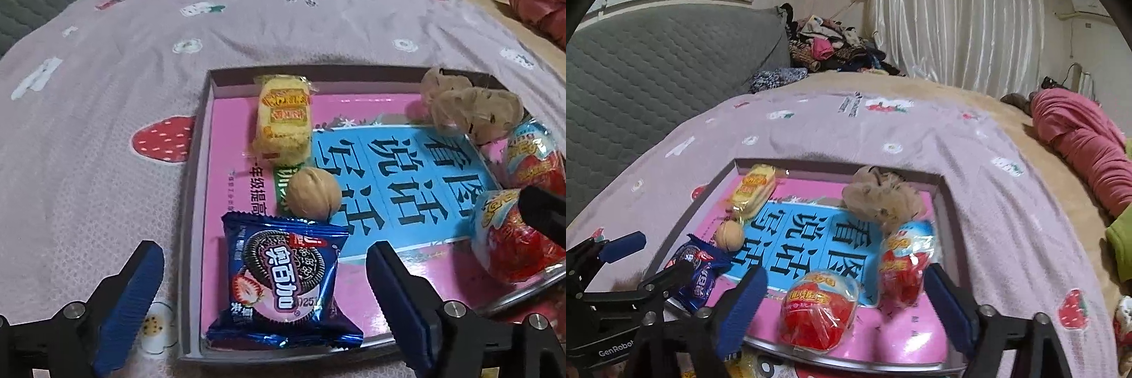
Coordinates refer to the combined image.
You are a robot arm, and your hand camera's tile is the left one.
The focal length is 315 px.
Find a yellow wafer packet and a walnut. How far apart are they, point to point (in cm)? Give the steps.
Yellow wafer packet: pixel (283, 119), depth ~ 22.2 cm
Walnut: pixel (314, 201), depth ~ 17.4 cm
Difference across the image ~ 5.4 cm
Depth difference = 22.2 - 17.4 = 4.8 cm
Distance = sqrt(difference across the image**2 + depth difference**2) = sqrt(5.4**2 + 4.8**2) = 7.2 cm
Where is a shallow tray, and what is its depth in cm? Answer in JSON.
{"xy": [191, 219], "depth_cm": 16.5}
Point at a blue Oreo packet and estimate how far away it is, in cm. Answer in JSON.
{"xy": [283, 285], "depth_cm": 13.6}
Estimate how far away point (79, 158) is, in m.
0.225
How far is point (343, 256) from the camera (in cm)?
17.3
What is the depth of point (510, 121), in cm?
19.7
